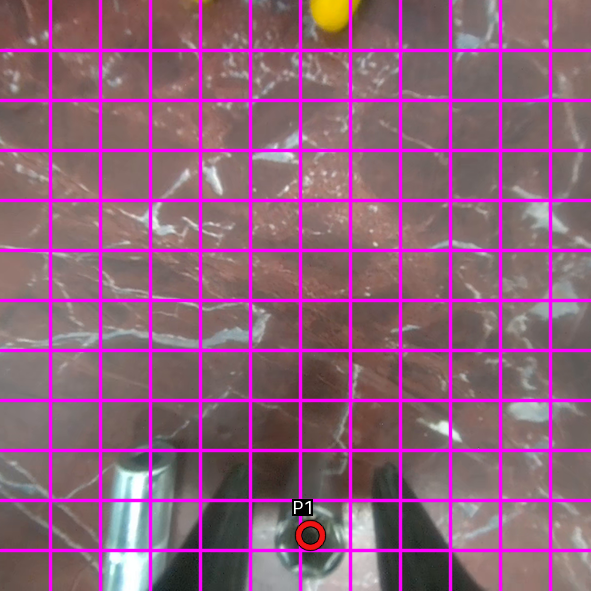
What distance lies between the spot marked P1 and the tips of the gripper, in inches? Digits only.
0.5
